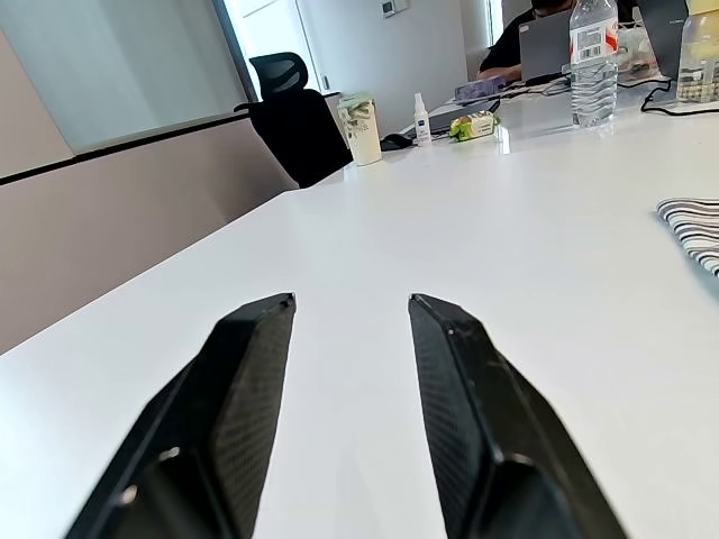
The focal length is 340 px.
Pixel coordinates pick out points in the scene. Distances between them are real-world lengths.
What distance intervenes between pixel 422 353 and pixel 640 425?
0.131 m

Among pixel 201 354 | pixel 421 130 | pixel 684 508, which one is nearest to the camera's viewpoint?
pixel 201 354

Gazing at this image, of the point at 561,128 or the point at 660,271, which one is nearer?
the point at 660,271

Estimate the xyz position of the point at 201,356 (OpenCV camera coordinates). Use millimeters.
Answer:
(-30, 13, 64)

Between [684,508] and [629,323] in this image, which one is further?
[629,323]

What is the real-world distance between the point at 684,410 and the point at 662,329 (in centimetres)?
5.5

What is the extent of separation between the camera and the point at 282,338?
0.086 metres

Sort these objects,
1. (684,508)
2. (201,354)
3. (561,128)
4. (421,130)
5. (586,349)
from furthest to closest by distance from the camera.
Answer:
(421,130), (561,128), (586,349), (684,508), (201,354)

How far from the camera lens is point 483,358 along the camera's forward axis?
63 mm

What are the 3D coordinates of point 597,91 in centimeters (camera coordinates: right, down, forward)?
(38.1, -31.7, 54.8)

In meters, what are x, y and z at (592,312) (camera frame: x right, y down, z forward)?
(0.143, 0.016, 0.211)

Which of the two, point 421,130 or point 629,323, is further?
point 421,130

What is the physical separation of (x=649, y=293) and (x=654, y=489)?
13.0 centimetres

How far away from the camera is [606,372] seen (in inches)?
6.87

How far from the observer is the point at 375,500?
0.152 metres

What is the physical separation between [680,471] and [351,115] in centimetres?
82.4

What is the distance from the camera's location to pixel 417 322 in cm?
9.2

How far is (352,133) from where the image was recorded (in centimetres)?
81.4

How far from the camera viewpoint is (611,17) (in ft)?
1.619

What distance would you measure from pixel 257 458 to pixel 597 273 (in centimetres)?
25.9

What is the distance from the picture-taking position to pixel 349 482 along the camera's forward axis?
0.534 ft

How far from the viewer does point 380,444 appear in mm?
175

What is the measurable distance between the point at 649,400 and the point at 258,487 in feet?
0.579
